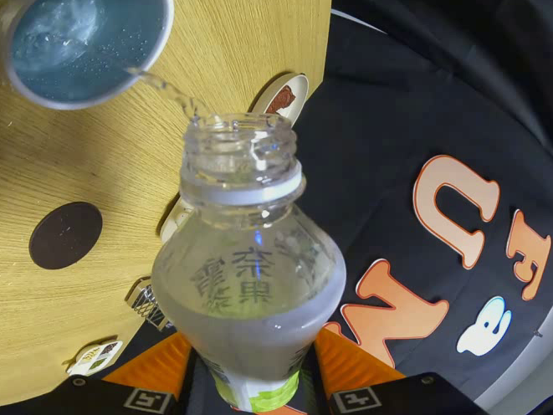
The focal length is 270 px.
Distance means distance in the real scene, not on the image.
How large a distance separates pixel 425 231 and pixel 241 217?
68.7 cm

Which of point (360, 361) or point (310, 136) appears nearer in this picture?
point (360, 361)

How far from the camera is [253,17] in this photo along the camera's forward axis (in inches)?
10.72

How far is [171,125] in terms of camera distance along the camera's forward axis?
12.12 inches

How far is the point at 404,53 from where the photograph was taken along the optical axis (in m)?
0.762

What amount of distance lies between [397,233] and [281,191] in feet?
2.104

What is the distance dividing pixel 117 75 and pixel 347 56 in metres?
0.892

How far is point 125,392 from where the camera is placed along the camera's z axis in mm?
59

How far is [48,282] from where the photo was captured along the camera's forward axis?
252 mm

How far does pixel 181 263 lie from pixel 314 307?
43mm

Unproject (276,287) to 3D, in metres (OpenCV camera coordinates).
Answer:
(0.000, 0.026, 0.074)

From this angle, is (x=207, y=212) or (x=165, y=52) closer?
(x=207, y=212)

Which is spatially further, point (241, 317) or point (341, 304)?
point (341, 304)

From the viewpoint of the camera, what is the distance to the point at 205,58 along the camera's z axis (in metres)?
0.269

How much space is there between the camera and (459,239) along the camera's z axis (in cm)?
62.5

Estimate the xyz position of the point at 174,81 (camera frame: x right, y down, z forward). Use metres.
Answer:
(-0.109, -0.159, 0.256)

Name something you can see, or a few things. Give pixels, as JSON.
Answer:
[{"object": "small round card", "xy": [283, 97]}]

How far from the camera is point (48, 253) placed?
0.232 m
